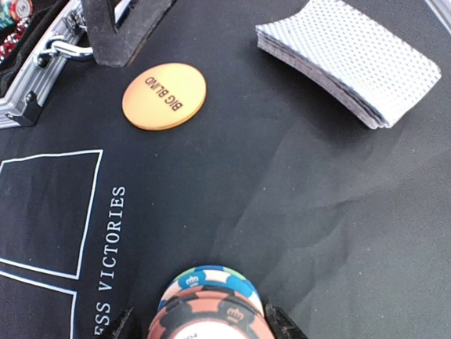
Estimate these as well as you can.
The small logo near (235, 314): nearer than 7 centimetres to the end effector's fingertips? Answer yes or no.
yes
